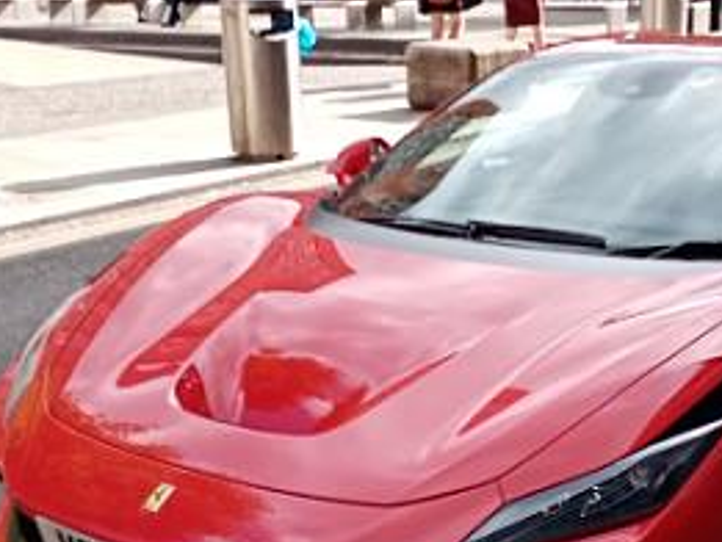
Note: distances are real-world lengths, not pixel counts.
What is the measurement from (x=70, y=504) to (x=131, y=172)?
7661 mm

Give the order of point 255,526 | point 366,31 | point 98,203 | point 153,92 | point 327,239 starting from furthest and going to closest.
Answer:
point 366,31
point 153,92
point 98,203
point 327,239
point 255,526

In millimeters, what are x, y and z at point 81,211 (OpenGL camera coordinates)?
(-1748, 373, -8881)

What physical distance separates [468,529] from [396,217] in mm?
1439

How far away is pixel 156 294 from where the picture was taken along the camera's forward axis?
345 cm

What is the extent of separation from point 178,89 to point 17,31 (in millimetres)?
11685

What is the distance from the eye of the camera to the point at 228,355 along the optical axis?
300cm

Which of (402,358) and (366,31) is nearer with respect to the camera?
(402,358)

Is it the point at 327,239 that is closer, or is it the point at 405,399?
the point at 405,399

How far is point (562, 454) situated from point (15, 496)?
1.14 meters

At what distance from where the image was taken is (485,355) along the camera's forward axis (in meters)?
2.80

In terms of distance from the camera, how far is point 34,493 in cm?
280

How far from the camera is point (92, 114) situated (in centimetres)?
1411

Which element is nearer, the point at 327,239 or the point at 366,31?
the point at 327,239

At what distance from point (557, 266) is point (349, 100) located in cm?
1130

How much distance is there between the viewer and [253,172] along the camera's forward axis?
10036mm

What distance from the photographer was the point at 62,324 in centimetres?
349

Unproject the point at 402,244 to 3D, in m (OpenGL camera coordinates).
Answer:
(0.11, 0.07, -3.48)

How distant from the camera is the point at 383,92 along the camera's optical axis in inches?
589

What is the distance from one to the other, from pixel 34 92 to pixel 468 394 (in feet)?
47.4

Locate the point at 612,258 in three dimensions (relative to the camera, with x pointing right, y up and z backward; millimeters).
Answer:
(600, 30, -3210)

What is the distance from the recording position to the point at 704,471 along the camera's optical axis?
2481 millimetres

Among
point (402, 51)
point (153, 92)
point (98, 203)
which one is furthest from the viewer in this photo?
point (402, 51)
